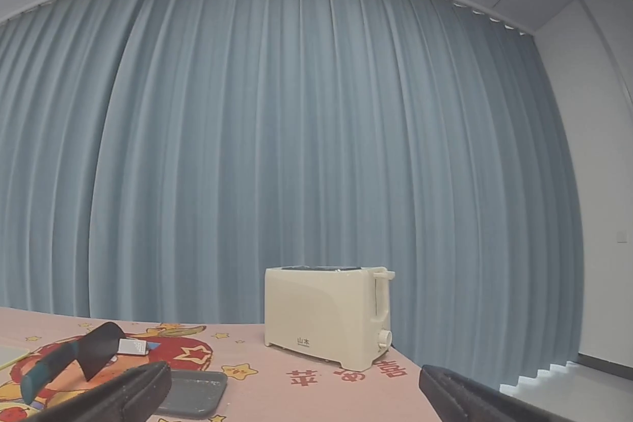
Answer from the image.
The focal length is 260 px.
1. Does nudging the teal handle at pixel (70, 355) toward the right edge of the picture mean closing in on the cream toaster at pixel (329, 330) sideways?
Yes.
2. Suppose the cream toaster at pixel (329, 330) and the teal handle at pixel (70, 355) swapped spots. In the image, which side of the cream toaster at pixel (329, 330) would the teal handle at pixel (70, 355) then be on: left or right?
Right.
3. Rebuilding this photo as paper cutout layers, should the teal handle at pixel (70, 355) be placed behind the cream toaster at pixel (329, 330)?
No.
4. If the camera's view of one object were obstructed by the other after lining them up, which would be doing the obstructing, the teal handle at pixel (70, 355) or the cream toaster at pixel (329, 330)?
The teal handle.
